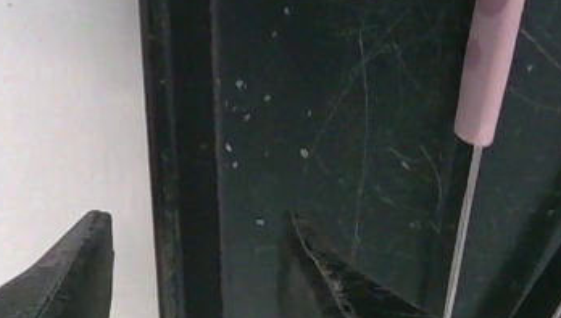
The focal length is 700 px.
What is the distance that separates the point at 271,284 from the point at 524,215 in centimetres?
6.9

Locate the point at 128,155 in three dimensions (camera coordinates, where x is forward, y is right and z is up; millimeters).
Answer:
(175, -39, 1)

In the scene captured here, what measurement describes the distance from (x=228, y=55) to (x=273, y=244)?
5.1 cm

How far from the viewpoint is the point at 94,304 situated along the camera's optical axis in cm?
11.3

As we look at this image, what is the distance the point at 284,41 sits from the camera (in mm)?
172

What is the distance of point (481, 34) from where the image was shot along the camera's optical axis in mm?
174

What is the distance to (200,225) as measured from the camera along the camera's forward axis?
0.596 feet

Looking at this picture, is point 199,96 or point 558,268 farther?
point 558,268

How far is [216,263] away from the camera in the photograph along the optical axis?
18.5 cm

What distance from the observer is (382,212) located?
187mm

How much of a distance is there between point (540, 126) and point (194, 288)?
99 mm

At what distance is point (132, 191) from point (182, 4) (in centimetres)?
5.0

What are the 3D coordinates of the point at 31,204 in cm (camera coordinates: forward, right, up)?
(17.6, -6.5, -1.2)

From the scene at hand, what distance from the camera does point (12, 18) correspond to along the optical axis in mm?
163

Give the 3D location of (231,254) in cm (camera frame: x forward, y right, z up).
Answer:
(18.5, -1.4, -2.5)

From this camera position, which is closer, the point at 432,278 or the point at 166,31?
the point at 166,31

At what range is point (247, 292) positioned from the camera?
0.620ft

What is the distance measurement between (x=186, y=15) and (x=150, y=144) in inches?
1.33

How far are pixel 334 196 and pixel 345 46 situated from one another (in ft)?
0.127

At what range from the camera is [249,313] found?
19.1 centimetres
